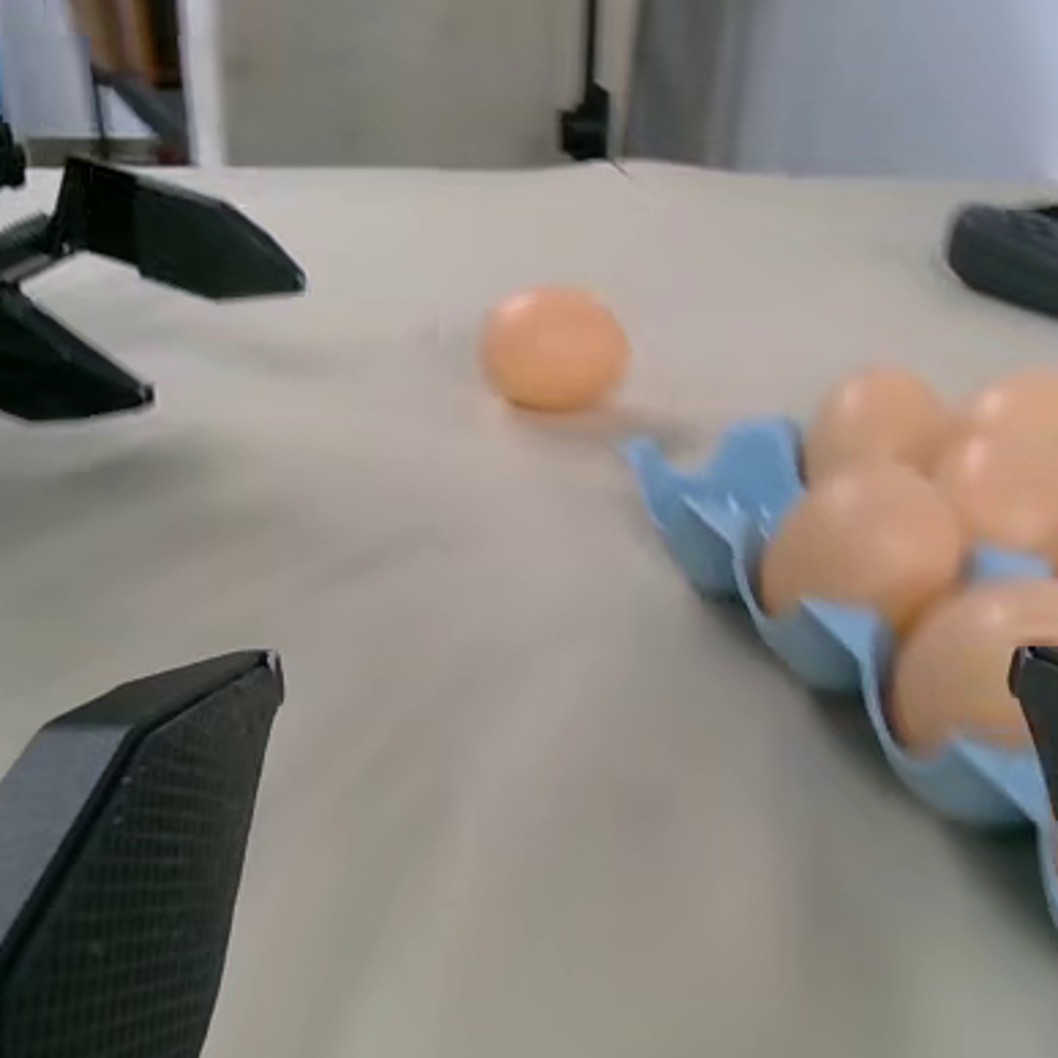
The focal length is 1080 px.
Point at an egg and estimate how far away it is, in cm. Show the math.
Pixel: (871, 541)
Edge pixels: (776, 532), (960, 556)
Size in the image = √((960 - 776)² + (556 - 532)²) = 186 px
True size ≈ 4.0 cm
Depth = focal length · true size / size in the image = 1080 · 4.0 / 186 = 23.2 cm
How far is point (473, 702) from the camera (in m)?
0.239
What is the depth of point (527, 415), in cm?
37.6
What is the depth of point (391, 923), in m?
0.186
